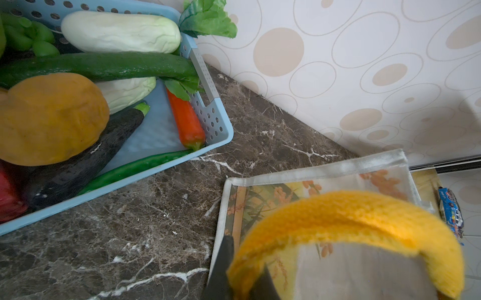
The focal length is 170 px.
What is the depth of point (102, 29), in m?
0.19
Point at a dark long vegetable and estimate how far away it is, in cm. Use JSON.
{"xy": [102, 67], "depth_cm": 18.7}
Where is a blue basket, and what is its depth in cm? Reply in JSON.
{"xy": [154, 139], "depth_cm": 25.9}
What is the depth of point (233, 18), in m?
0.31
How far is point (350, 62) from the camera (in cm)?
35.4
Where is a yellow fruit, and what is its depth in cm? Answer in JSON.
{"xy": [54, 108], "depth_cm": 13.7}
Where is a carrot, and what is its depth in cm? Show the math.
Location: (191, 131)
Edge pixels: (175, 121), (196, 116)
Apparent size = √((196 - 175)² + (121 - 116)²) = 22 px
Physical size ≈ 3.3 cm
Depth = focal length · physical size / apparent size = 170 · 3.3 / 22 = 25.5 cm
